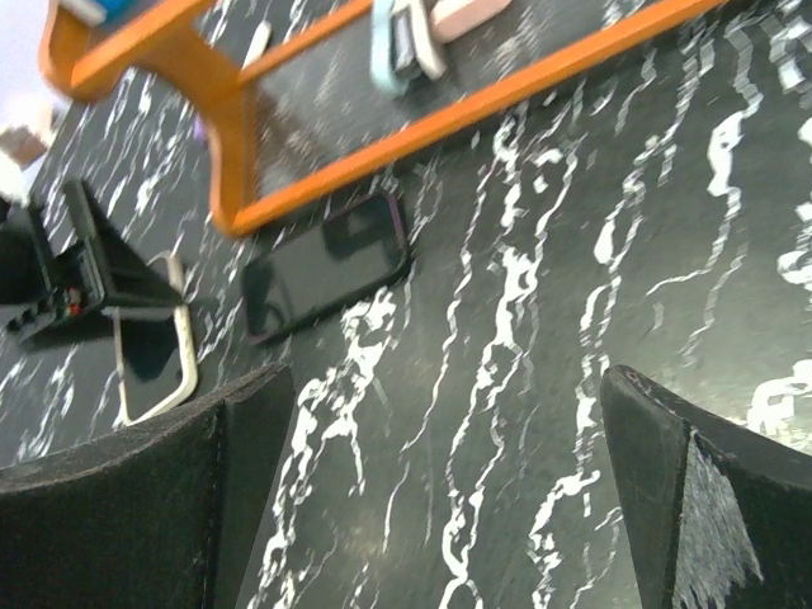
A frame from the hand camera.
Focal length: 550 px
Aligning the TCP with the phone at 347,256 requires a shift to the left.
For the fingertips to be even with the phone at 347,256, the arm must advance 8 inches.
